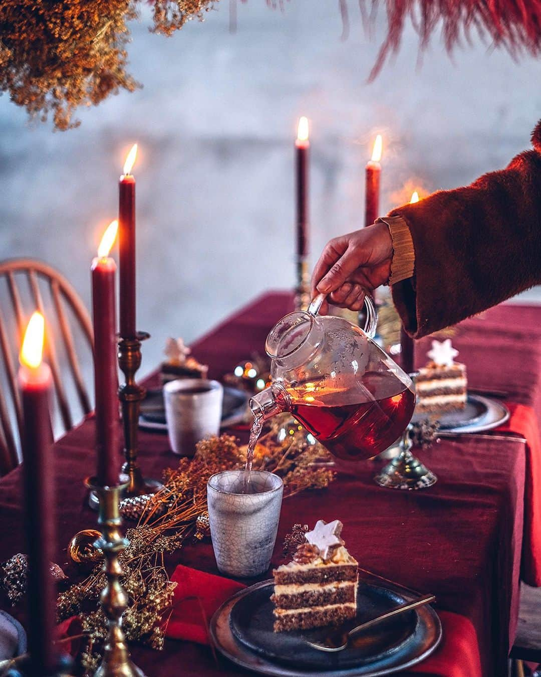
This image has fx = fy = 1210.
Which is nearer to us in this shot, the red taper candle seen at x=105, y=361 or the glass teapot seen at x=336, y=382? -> the red taper candle
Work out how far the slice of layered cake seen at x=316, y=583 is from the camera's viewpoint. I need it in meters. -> approximately 1.184 m
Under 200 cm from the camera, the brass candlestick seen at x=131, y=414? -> yes
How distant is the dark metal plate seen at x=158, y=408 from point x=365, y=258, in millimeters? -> approximately 483 mm
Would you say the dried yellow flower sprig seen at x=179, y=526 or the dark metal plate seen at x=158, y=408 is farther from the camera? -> the dark metal plate
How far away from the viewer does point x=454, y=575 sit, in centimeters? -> approximately 130.7 cm
